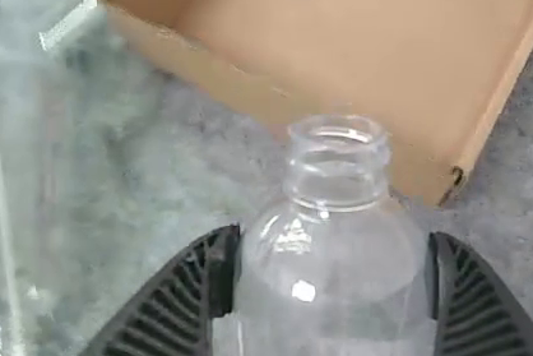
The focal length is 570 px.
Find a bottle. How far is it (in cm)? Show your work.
Pixel: (333, 294)
Edge pixels: (236, 288), (429, 288)
Apparent size = 429 - 236 = 193 px
Real size ≈ 4.1 cm
Distance = focal length · real size / apparent size = 570 · 4.1 / 193 = 12.1 cm
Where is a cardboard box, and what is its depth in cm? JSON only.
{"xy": [417, 42], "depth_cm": 27.0}
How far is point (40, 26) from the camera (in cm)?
27.1
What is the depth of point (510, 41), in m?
0.268
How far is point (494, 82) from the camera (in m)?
0.261
